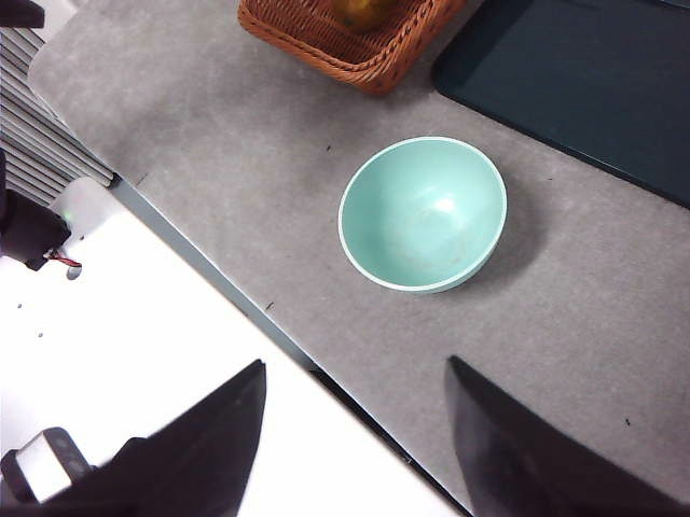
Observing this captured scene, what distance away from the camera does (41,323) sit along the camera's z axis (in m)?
0.482

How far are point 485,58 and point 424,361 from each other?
10.70 inches

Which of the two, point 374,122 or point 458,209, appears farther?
point 374,122

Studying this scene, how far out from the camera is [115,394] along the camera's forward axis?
0.426 metres

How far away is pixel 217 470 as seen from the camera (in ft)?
0.297

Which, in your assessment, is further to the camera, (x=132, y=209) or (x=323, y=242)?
(x=132, y=209)

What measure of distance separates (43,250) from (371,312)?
349 mm

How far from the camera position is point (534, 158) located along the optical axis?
38.7 cm

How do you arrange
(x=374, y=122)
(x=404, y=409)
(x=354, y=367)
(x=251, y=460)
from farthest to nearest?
(x=374, y=122)
(x=354, y=367)
(x=404, y=409)
(x=251, y=460)

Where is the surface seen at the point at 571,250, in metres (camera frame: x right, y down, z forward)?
(0.157, -0.005, 0.352)

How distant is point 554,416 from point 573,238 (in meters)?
0.126

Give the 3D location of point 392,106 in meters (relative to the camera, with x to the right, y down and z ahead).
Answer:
(0.036, -0.140, 0.449)

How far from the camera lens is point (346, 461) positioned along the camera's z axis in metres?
0.347

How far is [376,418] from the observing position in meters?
0.350

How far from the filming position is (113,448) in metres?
0.408

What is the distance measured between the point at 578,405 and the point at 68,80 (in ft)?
2.199

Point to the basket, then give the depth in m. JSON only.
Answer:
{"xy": [346, 38], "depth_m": 0.485}

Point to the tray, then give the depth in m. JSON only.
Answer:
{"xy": [581, 81], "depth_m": 0.394}

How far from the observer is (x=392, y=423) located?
1.133ft
